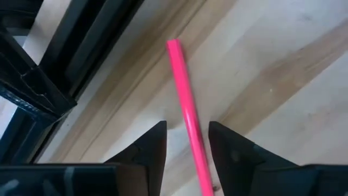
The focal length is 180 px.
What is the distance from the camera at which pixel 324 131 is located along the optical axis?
0.331ft

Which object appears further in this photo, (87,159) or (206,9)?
(87,159)

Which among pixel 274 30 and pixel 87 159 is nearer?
pixel 274 30

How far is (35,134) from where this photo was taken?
0.104 meters

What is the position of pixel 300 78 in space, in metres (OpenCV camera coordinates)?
(0.067, -0.011, 0.094)

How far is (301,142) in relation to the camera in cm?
10.5

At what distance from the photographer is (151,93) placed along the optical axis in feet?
0.355

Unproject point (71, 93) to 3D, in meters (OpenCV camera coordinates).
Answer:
(-0.060, -0.004, 0.101)

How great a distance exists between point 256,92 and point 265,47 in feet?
0.082

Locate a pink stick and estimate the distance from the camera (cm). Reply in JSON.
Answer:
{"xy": [186, 113], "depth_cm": 10.6}

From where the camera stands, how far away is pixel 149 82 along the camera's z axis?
10.6 centimetres

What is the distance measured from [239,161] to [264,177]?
0.014 metres

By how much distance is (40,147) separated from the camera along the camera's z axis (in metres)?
0.129

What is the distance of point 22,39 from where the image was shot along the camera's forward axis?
4.16 inches

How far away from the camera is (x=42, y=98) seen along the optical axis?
0.088 metres

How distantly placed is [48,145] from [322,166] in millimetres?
161

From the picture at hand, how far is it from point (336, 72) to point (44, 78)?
14.9 centimetres
